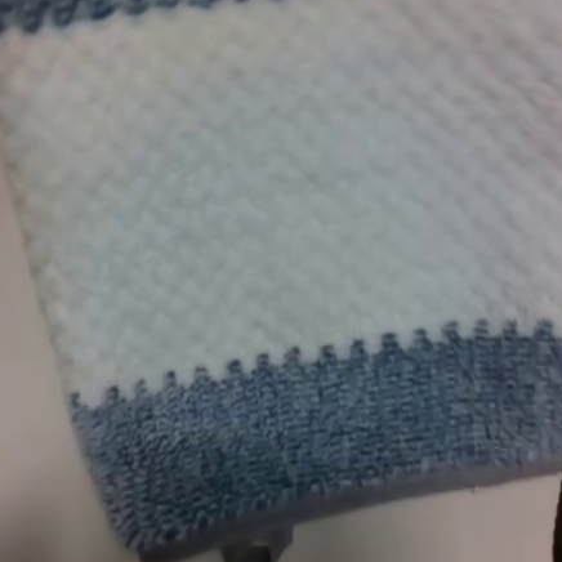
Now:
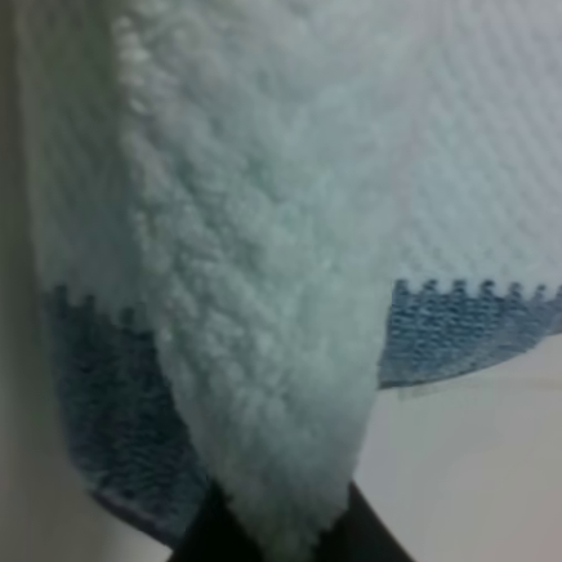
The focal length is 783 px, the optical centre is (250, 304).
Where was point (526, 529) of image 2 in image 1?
out of view
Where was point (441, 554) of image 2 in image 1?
out of view
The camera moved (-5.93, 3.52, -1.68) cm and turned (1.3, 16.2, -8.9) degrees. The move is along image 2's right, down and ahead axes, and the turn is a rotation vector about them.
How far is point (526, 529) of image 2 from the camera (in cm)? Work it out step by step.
In image 1: out of view, so can't triangulate
Estimated depth ~ 29.9 cm
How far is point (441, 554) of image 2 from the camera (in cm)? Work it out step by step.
In image 1: out of view, so can't triangulate
Estimated depth ~ 28.9 cm
